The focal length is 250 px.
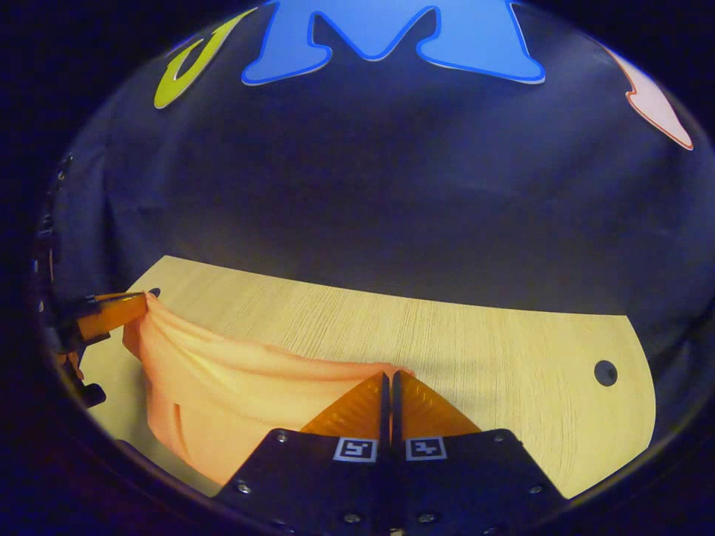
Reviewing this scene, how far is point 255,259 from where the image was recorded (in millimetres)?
410

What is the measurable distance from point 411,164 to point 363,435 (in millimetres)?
266

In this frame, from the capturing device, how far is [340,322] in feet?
1.07

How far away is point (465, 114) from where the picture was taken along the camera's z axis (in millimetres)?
176

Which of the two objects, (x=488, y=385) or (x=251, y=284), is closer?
(x=488, y=385)

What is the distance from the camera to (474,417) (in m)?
0.18

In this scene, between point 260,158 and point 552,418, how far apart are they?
51.8 cm

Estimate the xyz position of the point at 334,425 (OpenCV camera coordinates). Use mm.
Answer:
(-13, 76, 82)

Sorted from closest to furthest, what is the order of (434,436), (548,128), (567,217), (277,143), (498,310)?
(434,436)
(548,128)
(567,217)
(277,143)
(498,310)

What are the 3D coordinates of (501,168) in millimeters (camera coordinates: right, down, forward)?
(149, -124, 201)

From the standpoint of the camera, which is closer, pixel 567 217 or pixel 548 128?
pixel 548 128

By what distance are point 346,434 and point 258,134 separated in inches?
13.83

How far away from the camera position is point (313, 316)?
0.34 metres

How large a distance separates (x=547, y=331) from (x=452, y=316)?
0.15 m

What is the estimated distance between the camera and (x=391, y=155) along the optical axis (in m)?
0.23

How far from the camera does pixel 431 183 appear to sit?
9.47 inches

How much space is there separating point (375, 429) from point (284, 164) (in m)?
0.32

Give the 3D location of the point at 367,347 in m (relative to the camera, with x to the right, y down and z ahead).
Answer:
(0.011, 0.114, 0.287)

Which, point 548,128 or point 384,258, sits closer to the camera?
point 548,128

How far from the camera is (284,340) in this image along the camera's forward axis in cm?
30.4

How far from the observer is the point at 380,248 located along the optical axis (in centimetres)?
32.2

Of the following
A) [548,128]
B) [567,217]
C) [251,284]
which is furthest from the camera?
[251,284]

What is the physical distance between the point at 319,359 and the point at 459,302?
22.9 centimetres
